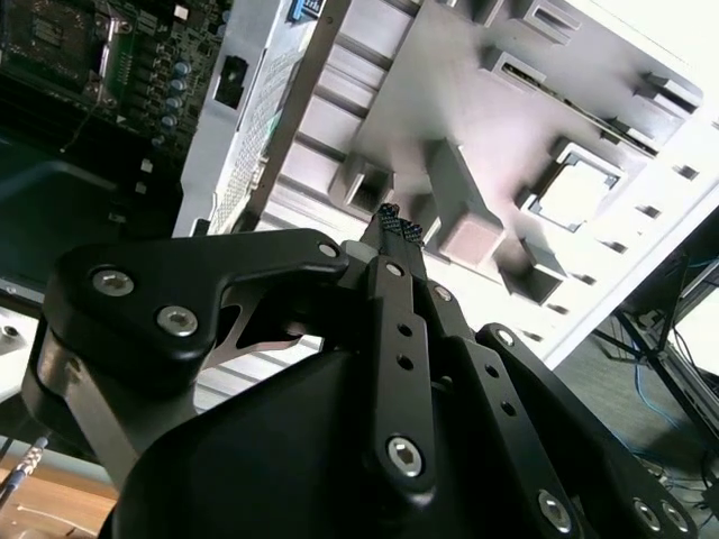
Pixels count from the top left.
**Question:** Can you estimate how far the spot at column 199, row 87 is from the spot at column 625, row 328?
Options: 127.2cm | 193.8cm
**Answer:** 127.2cm

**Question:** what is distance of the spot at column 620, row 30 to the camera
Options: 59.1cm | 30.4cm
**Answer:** 30.4cm

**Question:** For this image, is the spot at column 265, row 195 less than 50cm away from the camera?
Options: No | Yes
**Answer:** Yes

